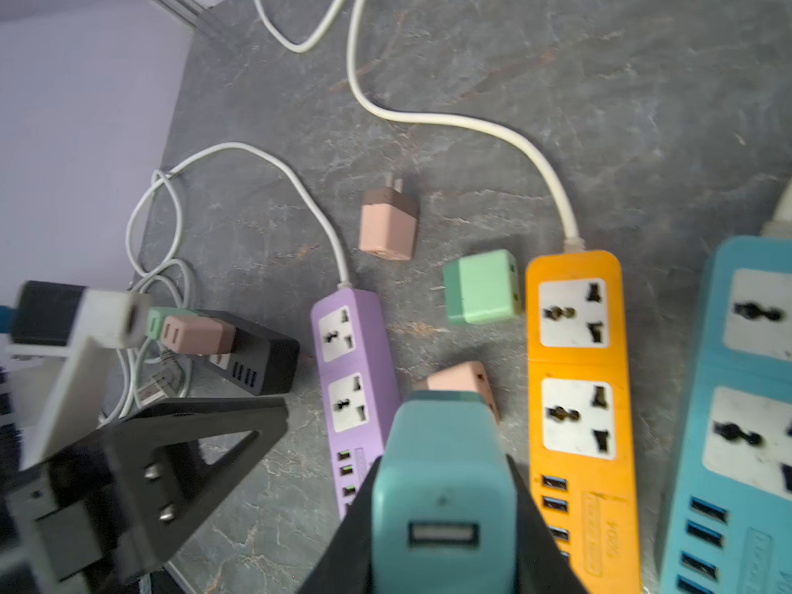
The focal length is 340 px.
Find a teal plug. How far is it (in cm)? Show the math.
Location: (443, 492)
Opposite edges: (372, 492), (515, 492)
Size in pixels = 515 - 372 = 143 px
Actual size ≈ 2.6 cm
Distance = focal length · actual size / size in pixels = 340 · 2.6 / 143 = 6.2 cm
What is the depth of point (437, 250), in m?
0.27
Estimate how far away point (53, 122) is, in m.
0.50
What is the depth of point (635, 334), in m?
0.19
